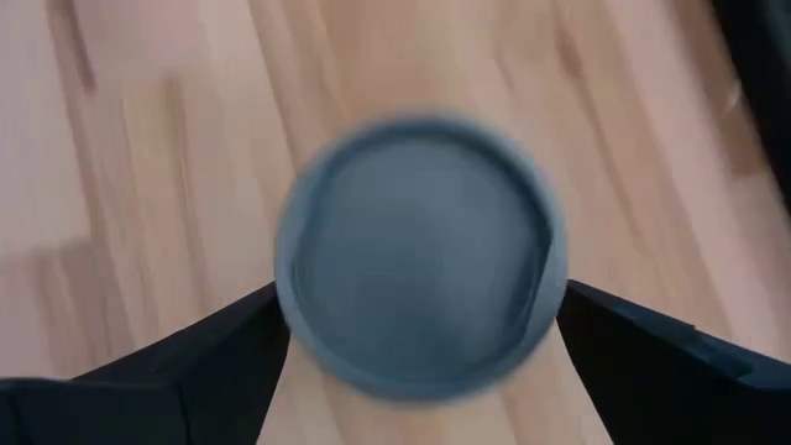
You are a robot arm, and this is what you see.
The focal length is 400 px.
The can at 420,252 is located 2 centimeters from the end effector's fingertips.
